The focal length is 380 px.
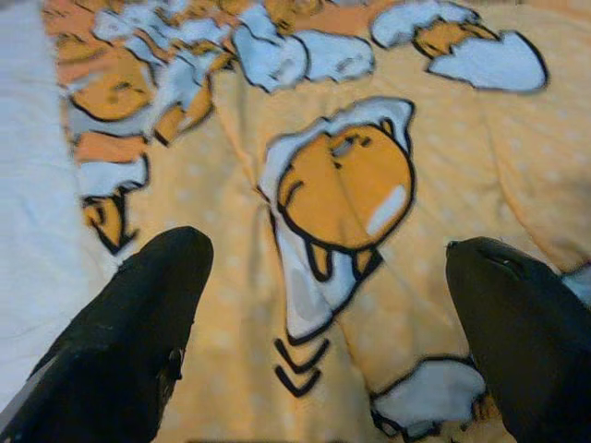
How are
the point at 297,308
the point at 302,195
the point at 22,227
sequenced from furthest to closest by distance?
the point at 22,227, the point at 302,195, the point at 297,308

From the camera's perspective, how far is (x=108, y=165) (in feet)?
1.232

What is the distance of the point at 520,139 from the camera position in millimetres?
335

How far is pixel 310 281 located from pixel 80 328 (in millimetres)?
211

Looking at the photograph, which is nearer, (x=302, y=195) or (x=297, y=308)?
(x=297, y=308)

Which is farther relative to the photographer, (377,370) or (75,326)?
(377,370)

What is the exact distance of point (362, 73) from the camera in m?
0.430

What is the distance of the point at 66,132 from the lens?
450 millimetres

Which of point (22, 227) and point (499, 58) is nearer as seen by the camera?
point (22, 227)

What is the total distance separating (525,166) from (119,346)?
348 millimetres

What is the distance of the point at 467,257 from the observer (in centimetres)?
9.3

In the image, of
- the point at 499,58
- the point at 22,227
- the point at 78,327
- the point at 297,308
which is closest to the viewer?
the point at 78,327

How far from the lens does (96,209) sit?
0.985 ft

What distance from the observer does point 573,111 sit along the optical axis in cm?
34.9

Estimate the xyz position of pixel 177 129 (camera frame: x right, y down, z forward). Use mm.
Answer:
(-111, -86, 348)

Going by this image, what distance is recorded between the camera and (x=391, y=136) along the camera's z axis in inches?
13.71

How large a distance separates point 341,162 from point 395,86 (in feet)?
0.433

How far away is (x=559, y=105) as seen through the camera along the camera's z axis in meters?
0.356

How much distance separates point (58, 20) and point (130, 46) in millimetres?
351

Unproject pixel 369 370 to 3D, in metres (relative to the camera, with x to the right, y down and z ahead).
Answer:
(0.050, 0.102, 0.262)

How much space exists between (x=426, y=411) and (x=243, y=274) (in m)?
0.179

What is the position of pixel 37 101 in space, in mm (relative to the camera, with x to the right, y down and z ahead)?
(-363, -171, 526)

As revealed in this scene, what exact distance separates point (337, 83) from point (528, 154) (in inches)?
8.14
